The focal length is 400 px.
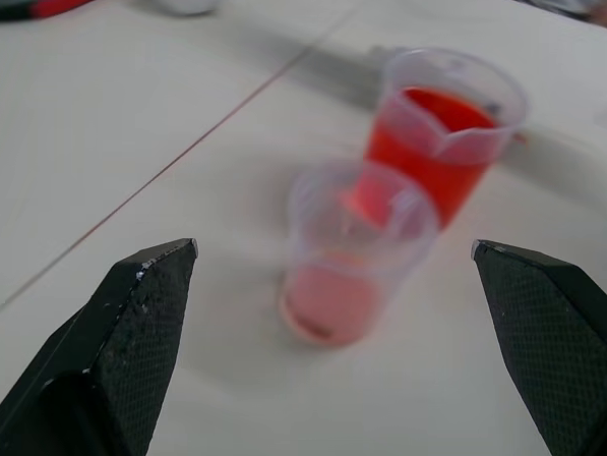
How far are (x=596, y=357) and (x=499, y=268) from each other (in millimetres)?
30

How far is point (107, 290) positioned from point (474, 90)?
272mm

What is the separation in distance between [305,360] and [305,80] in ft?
0.949

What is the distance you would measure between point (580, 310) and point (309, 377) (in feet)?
0.580

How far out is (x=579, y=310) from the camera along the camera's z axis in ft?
0.216

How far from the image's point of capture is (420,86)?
0.899ft

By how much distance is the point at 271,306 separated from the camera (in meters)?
0.244

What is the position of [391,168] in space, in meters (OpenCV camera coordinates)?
(0.054, -0.037, 0.248)

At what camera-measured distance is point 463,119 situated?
27.5 cm

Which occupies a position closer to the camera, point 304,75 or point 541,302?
point 541,302

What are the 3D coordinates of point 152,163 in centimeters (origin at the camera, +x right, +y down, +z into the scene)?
(-11.7, -5.0, 30.7)

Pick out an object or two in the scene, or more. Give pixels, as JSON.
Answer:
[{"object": "small cup", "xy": [348, 252]}, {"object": "beaker", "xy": [440, 130]}]

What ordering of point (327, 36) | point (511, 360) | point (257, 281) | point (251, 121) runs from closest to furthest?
point (511, 360), point (257, 281), point (251, 121), point (327, 36)

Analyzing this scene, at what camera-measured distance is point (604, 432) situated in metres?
0.064

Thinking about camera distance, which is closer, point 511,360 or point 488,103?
point 511,360

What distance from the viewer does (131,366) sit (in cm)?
6.5

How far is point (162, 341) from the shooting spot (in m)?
0.077

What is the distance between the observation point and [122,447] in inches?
2.43
